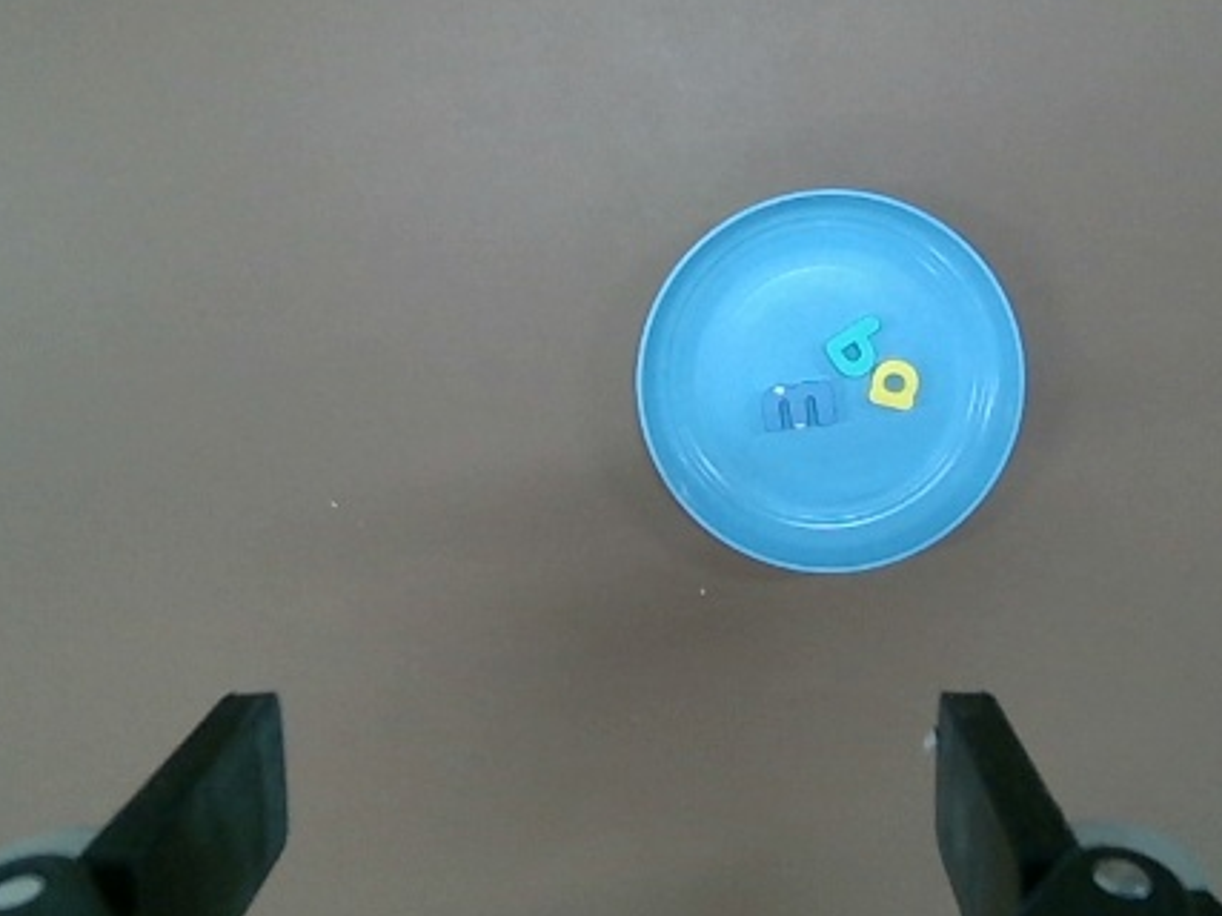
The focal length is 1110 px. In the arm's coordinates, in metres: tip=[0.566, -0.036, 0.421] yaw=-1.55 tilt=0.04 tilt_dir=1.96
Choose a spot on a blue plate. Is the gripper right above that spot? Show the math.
Blue plate: at (831, 359)
Where the gripper would land: (698, 335)
Gap right in the image ~ 0.069 m
Gap up in the image ~ -0.013 m
Image right, in the arm's axes = (cos(yaw), sin(yaw)) = (cos(-1.55), sin(-1.55)) = (0.021, -1.000)
Image up, in the arm's axes = (-sin(yaw), cos(yaw)) = (1.000, 0.021)
Move = gap right * image right + gap up * image up = 0.069 * (0.021, -1.000) + (-0.013) * (1.000, 0.021) = (-0.012, -0.069) m
Goal = tip + move = (0.566, -0.036) + (-0.012, -0.069) = (0.554, -0.105) m
Length of the move = sqrt((-0.012)**2 + (-0.069)**2) = 0.070 m
Lined up (within 0.02 m)? 0.070 >= 0.02, so no
